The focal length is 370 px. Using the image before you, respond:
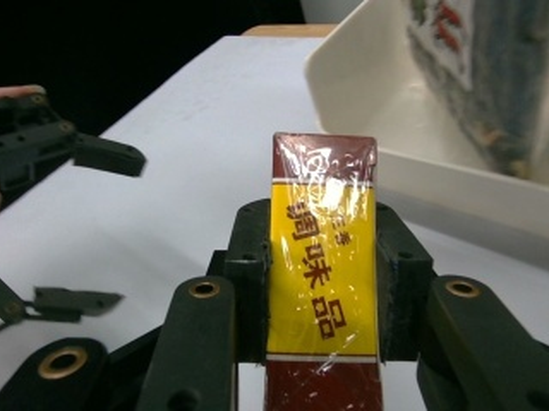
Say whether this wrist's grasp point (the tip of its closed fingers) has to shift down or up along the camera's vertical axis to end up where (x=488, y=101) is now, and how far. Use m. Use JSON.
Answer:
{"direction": "up", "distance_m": 0.055}

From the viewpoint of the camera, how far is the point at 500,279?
19.6 cm

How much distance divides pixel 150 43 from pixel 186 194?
3.568ft

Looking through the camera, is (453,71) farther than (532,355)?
Yes

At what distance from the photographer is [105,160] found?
23.3 centimetres

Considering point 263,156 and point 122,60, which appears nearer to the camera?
point 263,156

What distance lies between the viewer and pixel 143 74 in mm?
1267

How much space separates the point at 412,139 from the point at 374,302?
0.757 feet

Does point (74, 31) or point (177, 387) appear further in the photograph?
point (74, 31)

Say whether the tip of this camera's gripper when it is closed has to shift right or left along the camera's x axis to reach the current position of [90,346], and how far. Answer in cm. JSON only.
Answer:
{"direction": "left", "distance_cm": 4.0}

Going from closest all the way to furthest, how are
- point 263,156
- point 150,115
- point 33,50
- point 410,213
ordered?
point 410,213
point 263,156
point 150,115
point 33,50

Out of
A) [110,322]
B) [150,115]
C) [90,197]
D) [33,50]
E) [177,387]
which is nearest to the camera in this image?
[177,387]

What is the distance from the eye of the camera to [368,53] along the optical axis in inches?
11.19

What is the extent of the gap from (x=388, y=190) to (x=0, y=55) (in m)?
1.04

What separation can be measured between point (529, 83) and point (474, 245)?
0.10 meters

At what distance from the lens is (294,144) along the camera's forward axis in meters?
0.09

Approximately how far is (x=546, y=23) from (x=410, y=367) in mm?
158

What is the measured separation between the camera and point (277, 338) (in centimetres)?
8.4

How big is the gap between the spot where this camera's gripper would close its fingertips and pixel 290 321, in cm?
3.5

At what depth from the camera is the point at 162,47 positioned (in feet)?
4.21

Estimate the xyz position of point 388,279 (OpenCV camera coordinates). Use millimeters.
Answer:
(24, 15, 77)

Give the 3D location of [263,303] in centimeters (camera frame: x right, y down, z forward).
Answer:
(-0.2, 2.1, 7.8)

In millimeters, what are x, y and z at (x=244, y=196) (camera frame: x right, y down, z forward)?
(-25, -8, 314)

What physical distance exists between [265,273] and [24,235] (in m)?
0.41

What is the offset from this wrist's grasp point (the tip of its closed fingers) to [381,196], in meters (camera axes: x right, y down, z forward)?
(0.065, -0.013, 0.150)

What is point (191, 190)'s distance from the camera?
1.132ft

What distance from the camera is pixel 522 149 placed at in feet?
0.56
